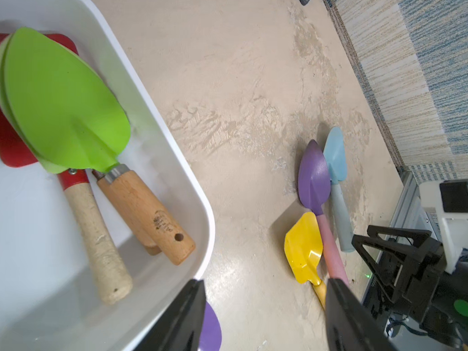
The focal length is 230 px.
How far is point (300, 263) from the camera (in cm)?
31.6
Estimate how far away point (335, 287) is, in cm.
8.8
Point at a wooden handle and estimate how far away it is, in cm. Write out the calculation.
Pixel: (112, 279)
Edge pixels: (80, 183), (119, 299)
Span in pixels = sqrt((119 - 80)**2 + (299 - 183)**2) = 122 px
Actual span ~ 8.8 cm
Depth = focal length * actual span / span in pixels = 230 * 8.8 / 122 = 16.6 cm
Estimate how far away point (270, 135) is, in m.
0.33
